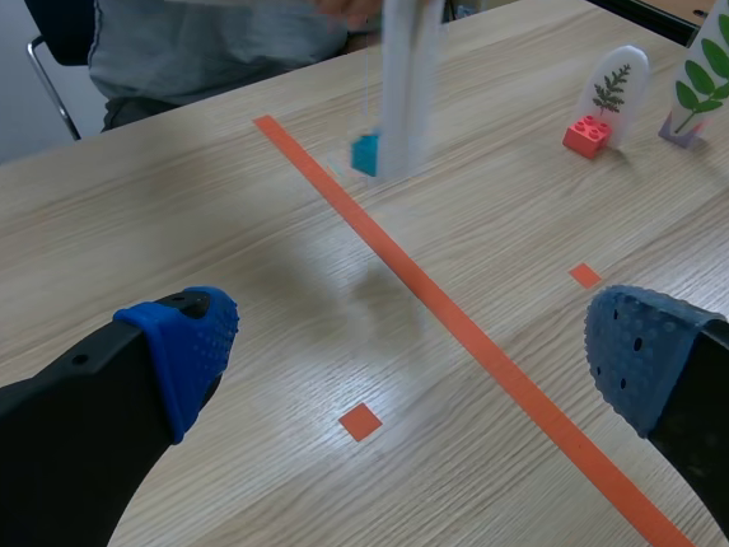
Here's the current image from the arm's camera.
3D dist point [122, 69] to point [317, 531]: 60 centimeters
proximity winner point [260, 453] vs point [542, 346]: Point [260, 453]
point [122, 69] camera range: 63 centimeters
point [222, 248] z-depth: 41 centimeters
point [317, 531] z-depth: 28 centimeters
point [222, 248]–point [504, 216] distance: 24 centimeters
